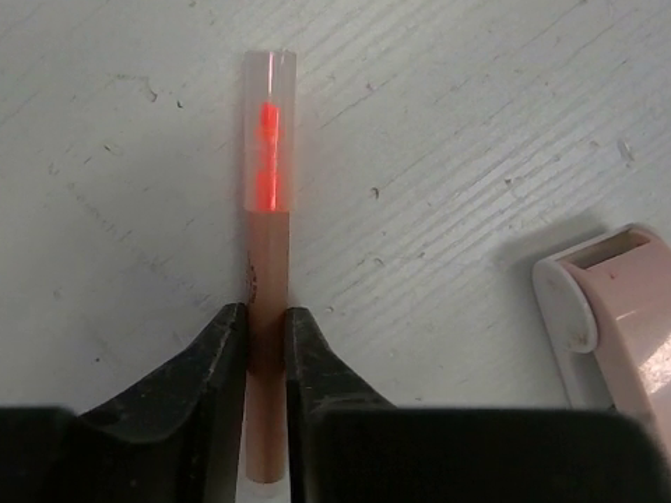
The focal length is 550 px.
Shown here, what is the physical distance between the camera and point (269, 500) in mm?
161

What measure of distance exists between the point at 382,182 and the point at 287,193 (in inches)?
1.00

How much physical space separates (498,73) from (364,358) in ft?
0.275

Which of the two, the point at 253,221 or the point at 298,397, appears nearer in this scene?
the point at 298,397

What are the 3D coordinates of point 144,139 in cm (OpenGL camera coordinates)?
(-4.9, 2.9, -13.6)

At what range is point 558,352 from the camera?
0.160 meters

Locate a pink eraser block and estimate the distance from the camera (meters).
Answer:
(647, 352), 0.128 meters

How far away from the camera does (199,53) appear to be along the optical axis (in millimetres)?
134

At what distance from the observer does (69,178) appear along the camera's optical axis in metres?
0.135

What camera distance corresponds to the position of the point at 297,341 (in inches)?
4.47

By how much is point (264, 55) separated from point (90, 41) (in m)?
0.043

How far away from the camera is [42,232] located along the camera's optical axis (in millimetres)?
137

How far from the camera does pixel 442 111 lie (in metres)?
0.145

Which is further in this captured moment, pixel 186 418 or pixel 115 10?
pixel 115 10

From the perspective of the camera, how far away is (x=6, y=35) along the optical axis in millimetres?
127

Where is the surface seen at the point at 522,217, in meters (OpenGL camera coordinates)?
(0.050, 0.009, -0.154)

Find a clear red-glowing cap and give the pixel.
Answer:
(267, 169)

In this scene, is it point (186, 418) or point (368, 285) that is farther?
point (368, 285)

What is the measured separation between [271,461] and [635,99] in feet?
0.452
